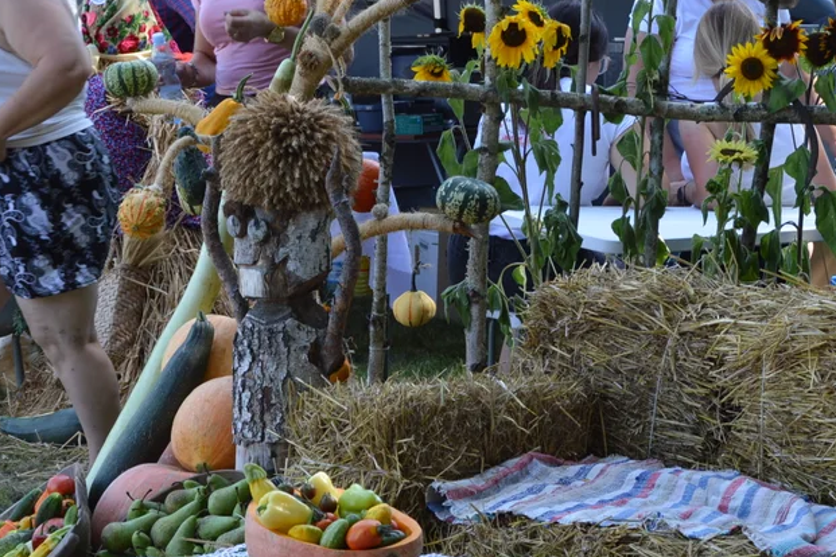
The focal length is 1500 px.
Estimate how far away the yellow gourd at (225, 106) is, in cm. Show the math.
Endpoints: (195, 133), (245, 87)
True size: about 15.1 cm
Apparent size = sqrt((245 - 195)^2 + (133 - 87)^2) = 68 px
Distance = focal length * true size / apparent size = 1500 * 15.1 / 68 = 333.1 cm
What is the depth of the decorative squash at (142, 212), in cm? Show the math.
Endpoints: (142, 186), (142, 240)
True size: about 12.9 cm
Apparent size = 240 - 186 = 54 px
Distance = focal length * true size / apparent size = 1500 * 12.9 / 54 = 358.3 cm
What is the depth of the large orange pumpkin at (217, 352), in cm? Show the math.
Endpoints: (166, 347), (233, 347)
True size: about 17.2 cm
Apparent size = 233 - 166 = 67 px
Distance = focal length * true size / apparent size = 1500 * 17.2 / 67 = 385.1 cm
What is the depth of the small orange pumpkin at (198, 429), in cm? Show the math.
Endpoints: (213, 378), (213, 470)
True size: about 21.1 cm
Apparent size = 470 - 378 = 92 px
Distance = focal length * true size / apparent size = 1500 * 21.1 / 92 = 344.0 cm
